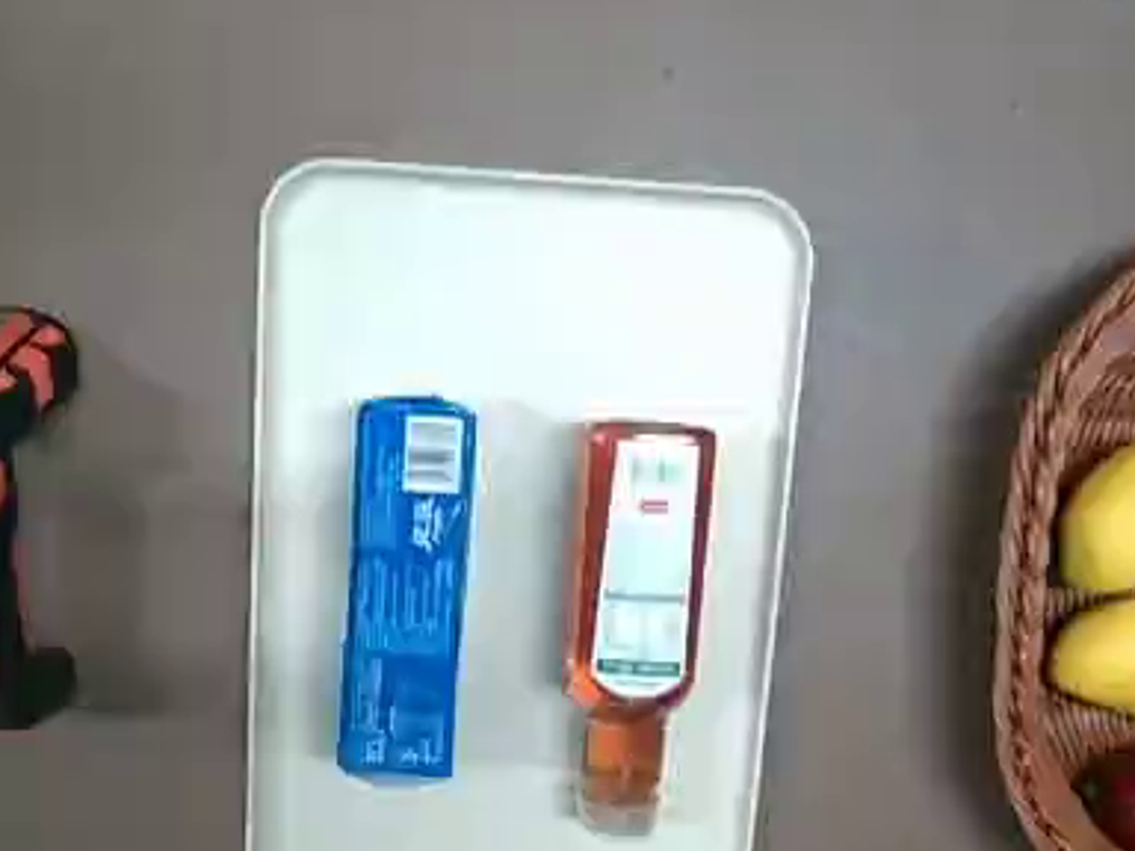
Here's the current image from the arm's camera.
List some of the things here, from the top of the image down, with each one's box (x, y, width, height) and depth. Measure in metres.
- blue box: [337, 396, 139, 384]; 0.513 m
- brown bottle: [568, 423, 147, 404]; 0.514 m

